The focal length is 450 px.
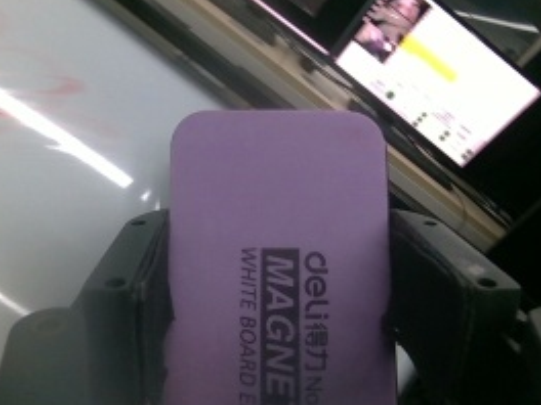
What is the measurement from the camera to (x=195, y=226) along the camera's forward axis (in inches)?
3.42

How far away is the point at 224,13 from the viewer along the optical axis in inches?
53.94

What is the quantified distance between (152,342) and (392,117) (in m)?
1.628

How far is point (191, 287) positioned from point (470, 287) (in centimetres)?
4.9

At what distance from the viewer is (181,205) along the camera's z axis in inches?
3.43

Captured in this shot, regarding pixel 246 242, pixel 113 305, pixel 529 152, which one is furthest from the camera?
pixel 529 152

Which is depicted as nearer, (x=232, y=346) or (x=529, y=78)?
(x=232, y=346)

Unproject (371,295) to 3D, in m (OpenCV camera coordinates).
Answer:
(0.020, 0.018, 0.088)

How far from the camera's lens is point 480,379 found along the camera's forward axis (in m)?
0.072

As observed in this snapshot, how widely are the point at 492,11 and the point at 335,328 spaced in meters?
4.045

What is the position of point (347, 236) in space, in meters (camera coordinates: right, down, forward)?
(0.015, 0.007, 0.089)

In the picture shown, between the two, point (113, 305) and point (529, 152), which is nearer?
point (113, 305)

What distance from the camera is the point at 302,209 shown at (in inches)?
3.48

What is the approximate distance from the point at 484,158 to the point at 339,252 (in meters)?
1.704

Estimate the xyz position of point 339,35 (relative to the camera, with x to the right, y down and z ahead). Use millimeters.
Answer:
(231, -569, 1558)

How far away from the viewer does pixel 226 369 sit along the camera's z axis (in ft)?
0.274

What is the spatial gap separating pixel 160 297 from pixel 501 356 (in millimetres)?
57

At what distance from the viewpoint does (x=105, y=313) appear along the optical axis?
0.217 ft

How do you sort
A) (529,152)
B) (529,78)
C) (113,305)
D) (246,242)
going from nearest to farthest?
(113,305), (246,242), (529,78), (529,152)

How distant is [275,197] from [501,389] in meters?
0.050

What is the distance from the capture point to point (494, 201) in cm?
173.6

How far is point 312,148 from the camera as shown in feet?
0.295

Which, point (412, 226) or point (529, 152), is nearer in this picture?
point (412, 226)
